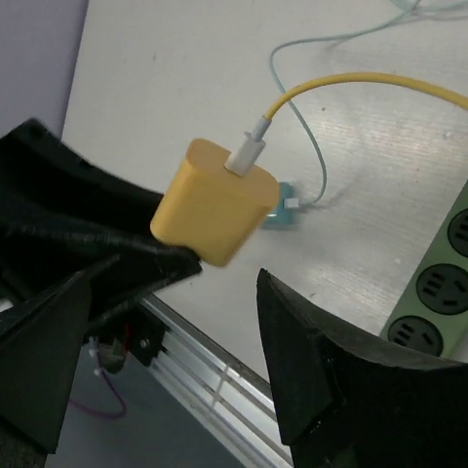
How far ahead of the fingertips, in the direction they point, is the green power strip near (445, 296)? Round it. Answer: 2 inches
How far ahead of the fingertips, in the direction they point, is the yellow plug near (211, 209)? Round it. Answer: 1 inch
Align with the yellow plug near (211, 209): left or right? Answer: right
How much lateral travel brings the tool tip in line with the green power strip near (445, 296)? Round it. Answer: 7 inches right
